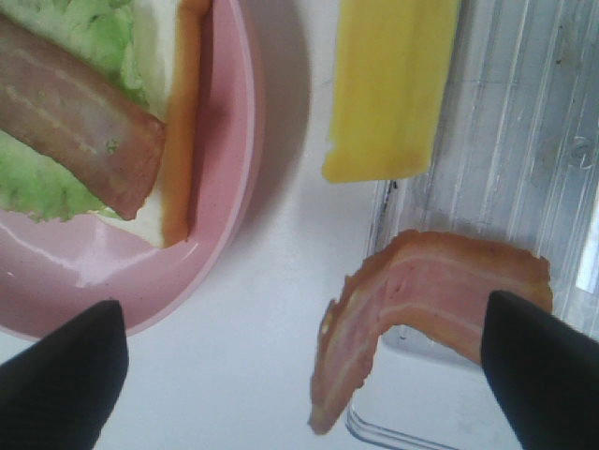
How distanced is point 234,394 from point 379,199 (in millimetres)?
120

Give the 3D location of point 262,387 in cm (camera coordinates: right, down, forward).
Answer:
(-1.8, 8.6, 22.5)

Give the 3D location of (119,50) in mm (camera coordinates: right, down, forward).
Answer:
(-68, -60, 178)

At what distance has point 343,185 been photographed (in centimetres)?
19.7

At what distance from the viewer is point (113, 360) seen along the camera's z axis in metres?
0.112

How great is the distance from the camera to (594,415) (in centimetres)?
8.0

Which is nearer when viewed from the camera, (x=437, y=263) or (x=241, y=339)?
(x=437, y=263)

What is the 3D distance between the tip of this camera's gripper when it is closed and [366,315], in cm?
2.2

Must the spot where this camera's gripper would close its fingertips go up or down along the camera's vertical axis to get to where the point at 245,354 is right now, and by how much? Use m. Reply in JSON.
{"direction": "down", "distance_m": 0.039}

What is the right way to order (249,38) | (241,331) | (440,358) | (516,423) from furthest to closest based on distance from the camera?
(241,331) → (440,358) → (249,38) → (516,423)

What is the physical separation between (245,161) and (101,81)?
2.57 inches

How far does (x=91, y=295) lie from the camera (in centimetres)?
22.8

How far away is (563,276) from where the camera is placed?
180 mm

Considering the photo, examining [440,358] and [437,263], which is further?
[440,358]

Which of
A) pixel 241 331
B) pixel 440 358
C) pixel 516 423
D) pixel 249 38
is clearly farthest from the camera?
pixel 241 331

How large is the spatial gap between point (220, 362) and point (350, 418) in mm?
67

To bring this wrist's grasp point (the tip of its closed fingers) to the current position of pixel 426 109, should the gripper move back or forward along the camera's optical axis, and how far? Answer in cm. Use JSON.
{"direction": "forward", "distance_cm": 2.9}

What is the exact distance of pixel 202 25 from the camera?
0.188 m

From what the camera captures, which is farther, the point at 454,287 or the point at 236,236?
the point at 236,236

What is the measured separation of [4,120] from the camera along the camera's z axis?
0.655 feet

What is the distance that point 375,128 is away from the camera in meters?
0.125

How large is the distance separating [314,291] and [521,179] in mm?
96

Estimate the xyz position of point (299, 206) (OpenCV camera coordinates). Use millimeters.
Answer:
(0, -1, 204)

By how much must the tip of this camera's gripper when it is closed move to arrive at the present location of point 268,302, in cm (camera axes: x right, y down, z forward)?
(-1.5, 1.2, 9.6)

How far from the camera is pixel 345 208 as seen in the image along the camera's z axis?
19.9 cm

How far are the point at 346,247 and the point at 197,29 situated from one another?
10.7 centimetres
